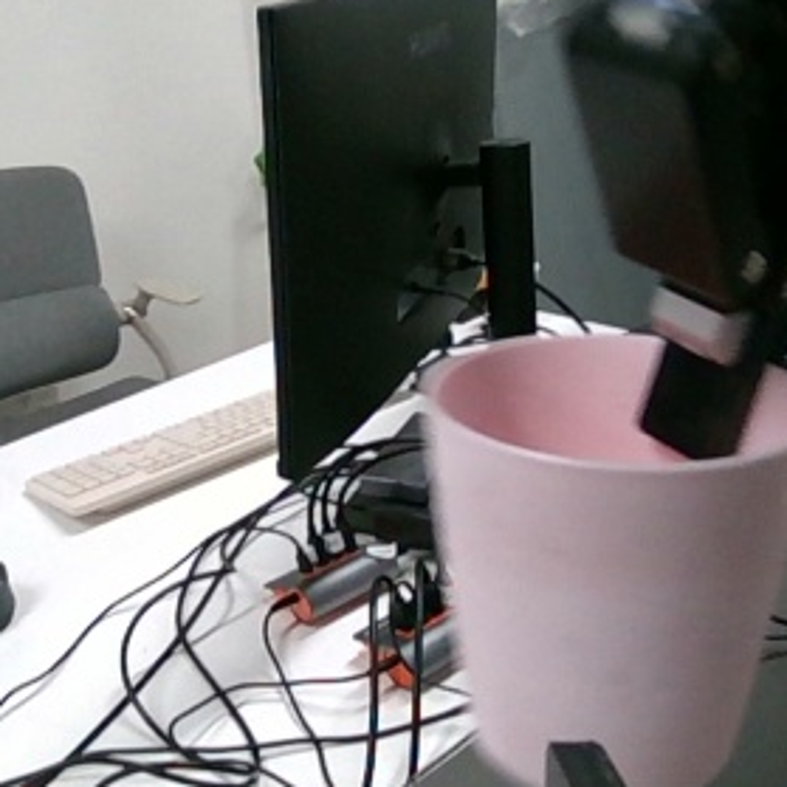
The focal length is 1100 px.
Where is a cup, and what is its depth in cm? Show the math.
Position in the image: (613, 559)
Opposite edges: (439, 530), (773, 601)
Size in pixels = sqrt((773 - 439)**2 + (601 - 530)**2) = 341 px
Real size ~ 9.5 cm
Depth = focal length * real size / size in pixels = 1100 * 9.5 / 341 = 30.6 cm
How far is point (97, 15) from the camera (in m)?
2.360
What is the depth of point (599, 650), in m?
0.303
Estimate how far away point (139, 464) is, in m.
1.124
